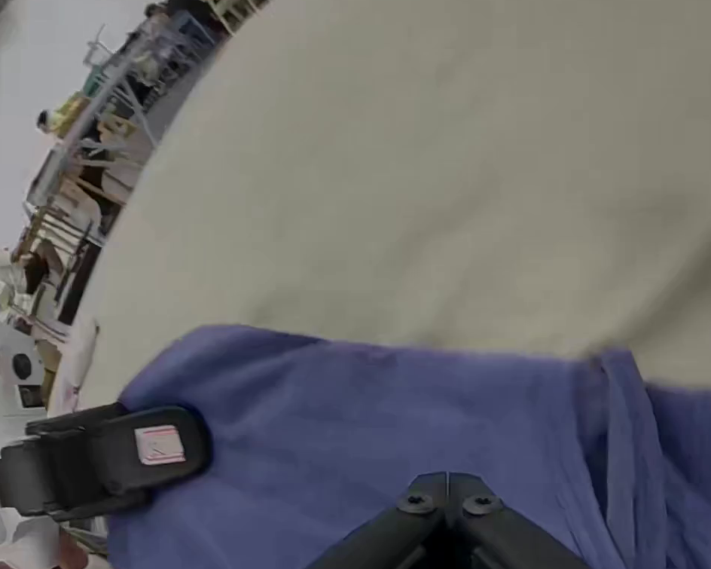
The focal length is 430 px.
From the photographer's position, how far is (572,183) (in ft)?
0.74

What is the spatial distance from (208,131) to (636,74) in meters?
0.79

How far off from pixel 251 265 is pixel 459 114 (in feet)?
0.80

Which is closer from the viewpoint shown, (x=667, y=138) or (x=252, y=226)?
(x=667, y=138)

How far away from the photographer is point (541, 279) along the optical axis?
0.698ft

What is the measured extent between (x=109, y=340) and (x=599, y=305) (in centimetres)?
73.9

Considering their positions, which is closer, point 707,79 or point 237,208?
point 707,79

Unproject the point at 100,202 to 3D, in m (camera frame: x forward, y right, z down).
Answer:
(4.110, -2.771, -0.858)

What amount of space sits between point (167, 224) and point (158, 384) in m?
0.44

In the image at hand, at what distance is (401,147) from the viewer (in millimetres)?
351

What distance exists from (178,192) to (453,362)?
26.72 inches

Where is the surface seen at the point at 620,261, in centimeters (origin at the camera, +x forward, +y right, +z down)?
(18.5, 13.1, -1.2)

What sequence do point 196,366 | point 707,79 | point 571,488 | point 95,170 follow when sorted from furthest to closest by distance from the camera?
point 95,170 > point 196,366 > point 707,79 > point 571,488

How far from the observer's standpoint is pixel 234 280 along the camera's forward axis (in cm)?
43.4

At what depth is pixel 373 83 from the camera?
446mm

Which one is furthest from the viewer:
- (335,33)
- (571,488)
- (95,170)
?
(95,170)

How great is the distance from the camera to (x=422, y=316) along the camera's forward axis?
0.837 feet

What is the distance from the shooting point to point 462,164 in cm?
29.5

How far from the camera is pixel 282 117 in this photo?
56.9 centimetres

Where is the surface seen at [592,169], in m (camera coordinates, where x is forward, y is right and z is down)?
(0.220, 0.137, -0.070)

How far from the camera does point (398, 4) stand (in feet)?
1.77

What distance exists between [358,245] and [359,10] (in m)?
0.52

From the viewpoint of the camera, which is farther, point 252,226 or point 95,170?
point 95,170
